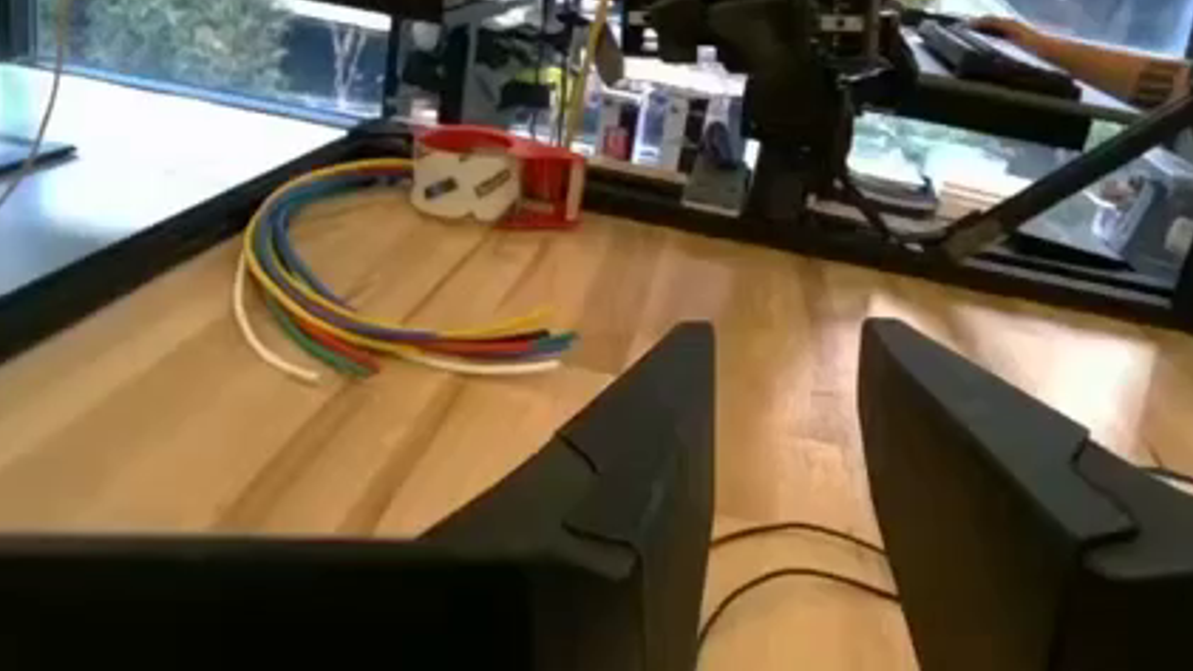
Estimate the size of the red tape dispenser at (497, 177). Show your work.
True size ≈ 13.0 cm
Endpoints: (414, 165), (582, 191)
Size in pixels = sqrt((582 - 414)^2 + (191 - 165)^2) = 170 px
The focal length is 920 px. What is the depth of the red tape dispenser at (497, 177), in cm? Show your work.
Depth = focal length * true size / size in pixels = 920 * 13.0 / 170 = 70.4 cm
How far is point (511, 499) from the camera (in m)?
0.063
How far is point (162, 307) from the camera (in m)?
0.501
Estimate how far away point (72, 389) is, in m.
0.415
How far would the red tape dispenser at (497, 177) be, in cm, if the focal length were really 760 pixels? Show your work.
Depth = focal length * true size / size in pixels = 760 * 13.0 / 170 = 58.1 cm
